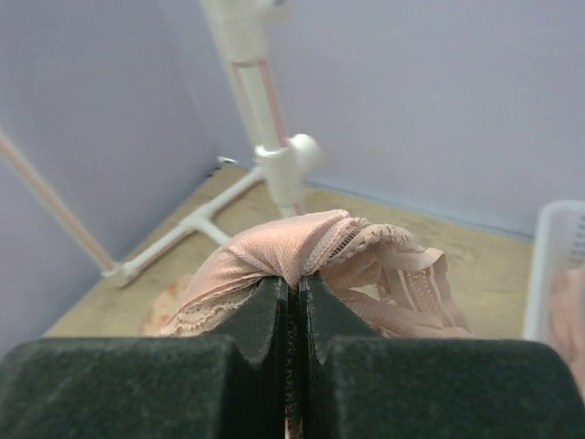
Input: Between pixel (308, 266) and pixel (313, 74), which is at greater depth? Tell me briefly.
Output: Measured from the camera, the farther of pixel (308, 266) and pixel (313, 74) is pixel (313, 74).
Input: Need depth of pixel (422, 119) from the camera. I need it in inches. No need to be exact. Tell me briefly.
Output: Pixel (422, 119) lies at roughly 24 inches from the camera.
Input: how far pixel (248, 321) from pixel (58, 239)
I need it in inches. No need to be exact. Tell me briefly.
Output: The distance of pixel (248, 321) from pixel (58, 239) is about 31 inches.
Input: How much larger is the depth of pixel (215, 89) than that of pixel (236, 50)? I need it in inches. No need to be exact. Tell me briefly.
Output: In this image, pixel (215, 89) is behind pixel (236, 50) by roughly 21 inches.
